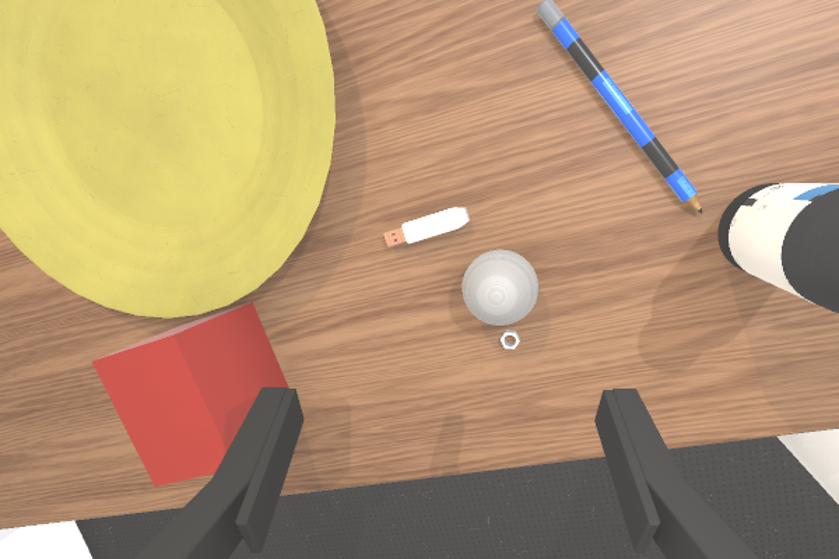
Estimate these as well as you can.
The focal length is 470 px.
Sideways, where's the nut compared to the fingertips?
33 millimetres to the right
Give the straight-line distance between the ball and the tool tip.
113 millimetres
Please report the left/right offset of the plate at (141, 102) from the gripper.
181 millimetres to the left
